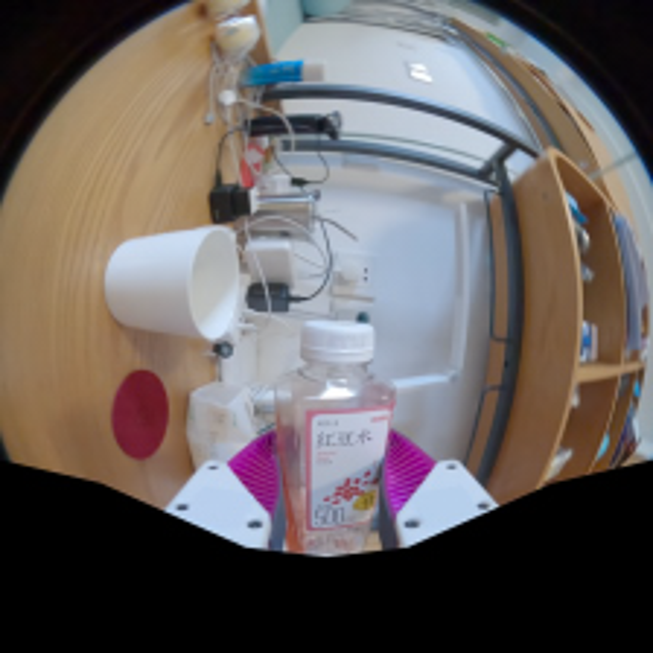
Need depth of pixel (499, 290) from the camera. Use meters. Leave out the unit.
0.419
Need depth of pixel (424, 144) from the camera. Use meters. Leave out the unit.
0.444
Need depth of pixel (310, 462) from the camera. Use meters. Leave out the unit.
0.100
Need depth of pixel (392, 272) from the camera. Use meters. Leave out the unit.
0.479
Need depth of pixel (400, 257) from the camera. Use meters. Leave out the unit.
0.479
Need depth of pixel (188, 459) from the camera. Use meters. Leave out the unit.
0.248
